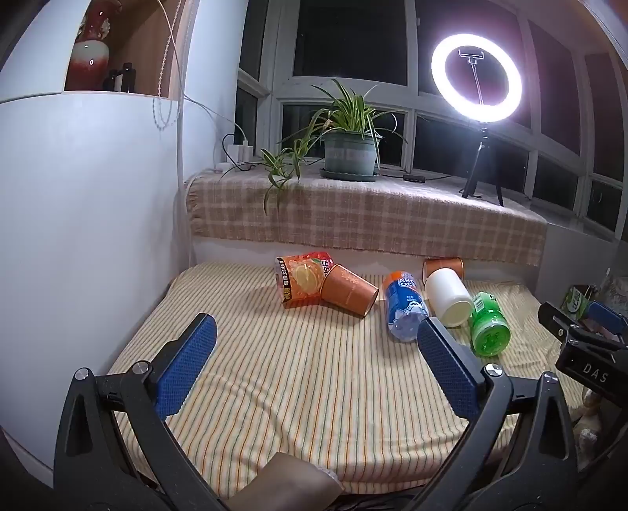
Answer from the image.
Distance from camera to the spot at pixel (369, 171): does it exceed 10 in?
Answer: yes
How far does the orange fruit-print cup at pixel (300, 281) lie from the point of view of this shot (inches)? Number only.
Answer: 15.5
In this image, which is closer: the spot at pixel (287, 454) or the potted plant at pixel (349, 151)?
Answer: spot at pixel (287, 454)
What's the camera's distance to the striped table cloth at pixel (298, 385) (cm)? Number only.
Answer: 26.6
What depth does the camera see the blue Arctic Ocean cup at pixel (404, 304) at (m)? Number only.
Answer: 0.332
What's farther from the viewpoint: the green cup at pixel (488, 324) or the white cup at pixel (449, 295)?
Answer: white cup
